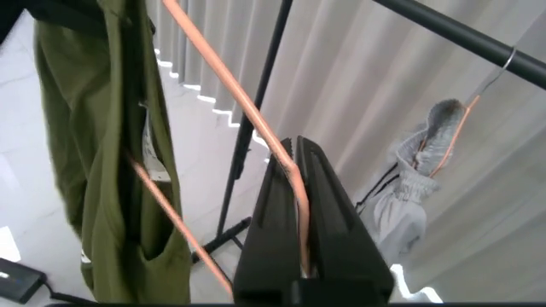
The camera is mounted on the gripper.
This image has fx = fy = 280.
Subtracting the depth of the spot at [466, 145] from that of the spot at [247, 26] gives 0.50 m.
The distance between the camera and the spot at [494, 243] comes out to 1.02 m.
From the lens, the spot at [27, 151] is about 1.31 m away.
The actual distance between the spot at [512, 22] and the spot at [247, 26] is close to 1.11 m.
Straight-line distance, the spot at [204, 217] to the spot at [494, 243]: 1.21 m.
Comparing how far the spot at [512, 22] and the spot at [214, 42] are from the camera, the farther is the spot at [214, 42].
